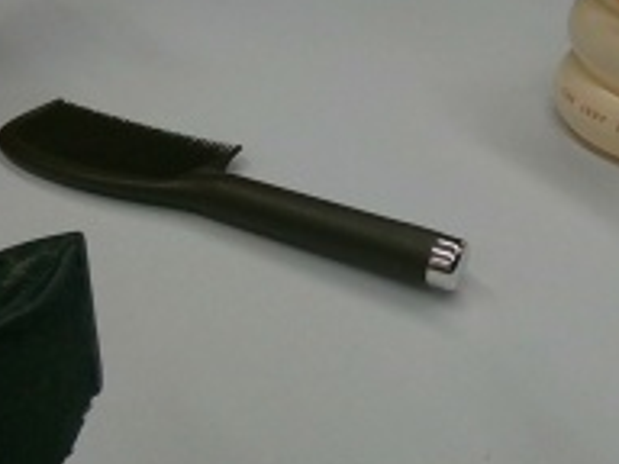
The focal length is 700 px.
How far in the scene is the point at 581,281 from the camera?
252mm

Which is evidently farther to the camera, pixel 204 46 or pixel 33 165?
pixel 204 46

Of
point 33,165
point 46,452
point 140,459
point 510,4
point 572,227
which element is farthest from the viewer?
point 510,4

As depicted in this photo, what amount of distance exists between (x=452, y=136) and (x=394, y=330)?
0.425ft

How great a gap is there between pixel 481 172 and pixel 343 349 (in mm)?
122

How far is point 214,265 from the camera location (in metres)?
0.260

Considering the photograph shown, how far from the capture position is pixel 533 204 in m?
0.289

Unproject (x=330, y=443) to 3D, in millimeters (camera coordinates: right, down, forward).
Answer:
(6, 60, 202)

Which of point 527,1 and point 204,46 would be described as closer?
point 204,46

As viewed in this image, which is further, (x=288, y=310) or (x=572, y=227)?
(x=572, y=227)

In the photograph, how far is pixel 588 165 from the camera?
0.311m

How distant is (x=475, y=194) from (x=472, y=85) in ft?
0.333

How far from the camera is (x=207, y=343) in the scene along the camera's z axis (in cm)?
23.1

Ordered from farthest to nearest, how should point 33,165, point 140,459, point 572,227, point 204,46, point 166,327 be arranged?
point 204,46 > point 33,165 > point 572,227 > point 166,327 > point 140,459

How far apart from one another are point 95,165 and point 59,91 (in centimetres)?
8.9

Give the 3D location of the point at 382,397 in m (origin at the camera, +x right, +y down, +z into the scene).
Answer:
(0.023, 0.051, 0.214)

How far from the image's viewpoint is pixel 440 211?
0.285 meters

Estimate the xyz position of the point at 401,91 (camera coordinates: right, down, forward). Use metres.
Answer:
(0.049, -0.074, 0.363)

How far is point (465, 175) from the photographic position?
30.4 cm

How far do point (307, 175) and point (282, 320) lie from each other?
8.5 centimetres

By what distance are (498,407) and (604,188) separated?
135mm

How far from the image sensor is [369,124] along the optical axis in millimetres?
338

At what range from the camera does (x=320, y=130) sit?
334 millimetres
